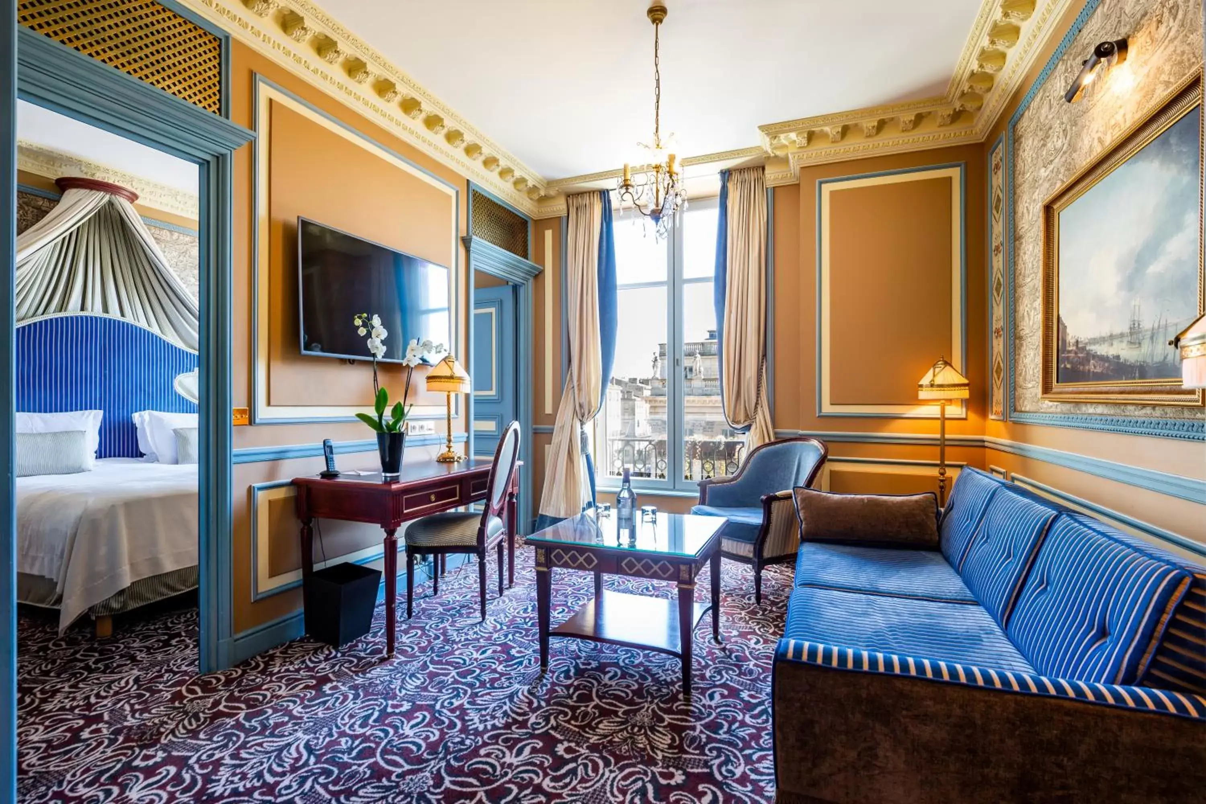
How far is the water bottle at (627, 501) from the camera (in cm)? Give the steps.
Edge pixels: (626, 467), (625, 528)
Real size ≈ 30.0 cm
Apparent size = sqrt((626 - 625)^2 + (528 - 467)^2) = 61 px
Focal length ≈ 550 px
Depth = focal length * real size / apparent size = 550 * 30.0 / 61 = 270.5 cm
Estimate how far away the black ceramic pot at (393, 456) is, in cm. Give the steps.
Edge pixels: (391, 431), (394, 480)
Real size ≈ 24.5 cm
Apparent size = sqrt((394 - 391)^2 + (480 - 431)^2) = 49 px
Depth = focal length * real size / apparent size = 550 * 24.5 / 49 = 275.0 cm
